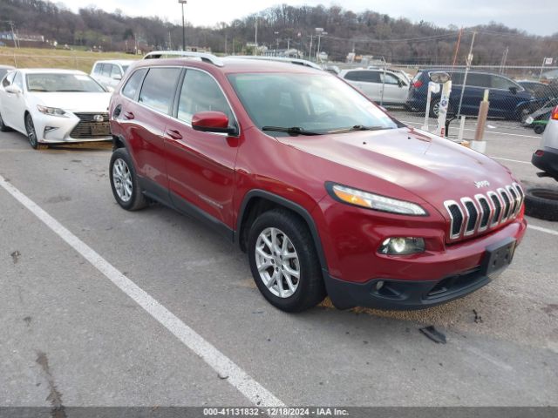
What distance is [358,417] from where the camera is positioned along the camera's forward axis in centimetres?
223

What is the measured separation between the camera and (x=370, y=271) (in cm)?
254

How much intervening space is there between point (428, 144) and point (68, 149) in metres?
7.51

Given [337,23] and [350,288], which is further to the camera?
[337,23]

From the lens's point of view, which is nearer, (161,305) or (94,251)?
(161,305)

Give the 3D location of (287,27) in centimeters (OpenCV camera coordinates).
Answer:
(145, -3180, 7550)

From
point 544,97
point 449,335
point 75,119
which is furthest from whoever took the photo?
point 544,97

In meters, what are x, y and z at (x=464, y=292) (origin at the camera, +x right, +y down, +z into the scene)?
(1.16, 0.52, 2.70)

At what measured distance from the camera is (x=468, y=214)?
259 cm

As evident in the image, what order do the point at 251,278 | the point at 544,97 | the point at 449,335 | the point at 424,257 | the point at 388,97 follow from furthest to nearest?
the point at 388,97 → the point at 544,97 → the point at 251,278 → the point at 449,335 → the point at 424,257

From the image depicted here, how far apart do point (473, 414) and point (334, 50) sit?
74.7m

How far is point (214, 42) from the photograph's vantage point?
6719 centimetres

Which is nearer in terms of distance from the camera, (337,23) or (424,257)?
(424,257)

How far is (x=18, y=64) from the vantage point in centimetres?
3969

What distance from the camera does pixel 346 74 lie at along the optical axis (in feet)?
60.0

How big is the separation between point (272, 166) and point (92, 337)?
1632mm

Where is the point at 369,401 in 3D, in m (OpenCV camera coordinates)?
(0.49, 1.04, 2.35)

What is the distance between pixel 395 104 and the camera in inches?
704

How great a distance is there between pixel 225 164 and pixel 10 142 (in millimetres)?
7835

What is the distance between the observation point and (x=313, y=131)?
3416 mm

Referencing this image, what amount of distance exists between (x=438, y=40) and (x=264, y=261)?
67421 millimetres

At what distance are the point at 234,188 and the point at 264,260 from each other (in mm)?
594

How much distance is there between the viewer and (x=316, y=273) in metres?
2.82
